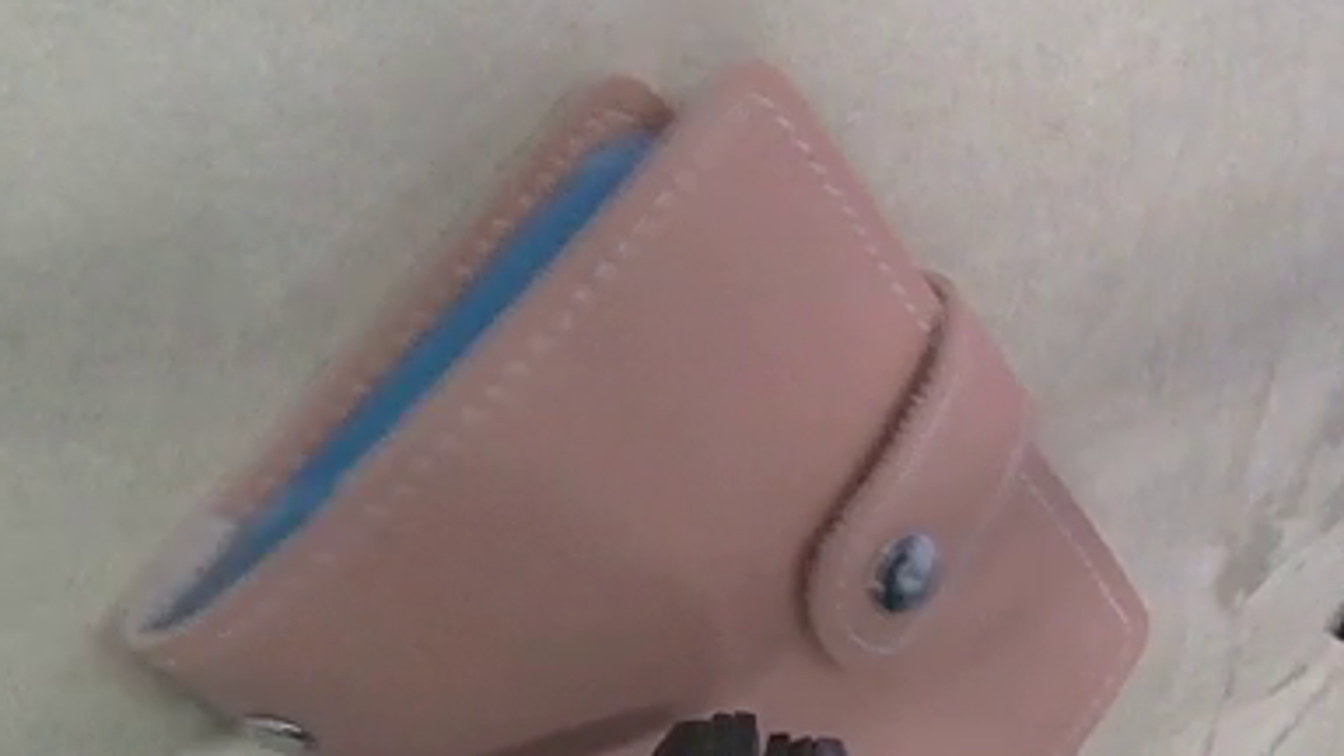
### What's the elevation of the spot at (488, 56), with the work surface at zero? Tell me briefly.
Measured up from the work surface, the spot at (488, 56) is at 0mm.

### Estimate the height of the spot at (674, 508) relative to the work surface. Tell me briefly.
Measured up from the work surface, the spot at (674, 508) is at 19mm.

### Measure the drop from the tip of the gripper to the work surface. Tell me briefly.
The tool tip's height over the work surface is 34mm.

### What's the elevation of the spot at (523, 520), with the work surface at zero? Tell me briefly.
The spot at (523, 520) is 18mm above the work surface.

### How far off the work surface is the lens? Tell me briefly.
The lens's height over the work surface is 138mm.

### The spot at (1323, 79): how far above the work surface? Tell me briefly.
Relative to the work surface, the height of the spot at (1323, 79) is 0mm.

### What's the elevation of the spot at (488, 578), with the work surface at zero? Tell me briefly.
Relative to the work surface, the height of the spot at (488, 578) is 17mm.

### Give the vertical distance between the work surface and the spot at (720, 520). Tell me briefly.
The spot at (720, 520) is 19mm above the work surface.

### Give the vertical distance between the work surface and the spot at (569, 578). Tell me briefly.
The spot at (569, 578) is 18mm above the work surface.

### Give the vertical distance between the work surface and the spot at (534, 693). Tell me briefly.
Measured up from the work surface, the spot at (534, 693) is at 16mm.

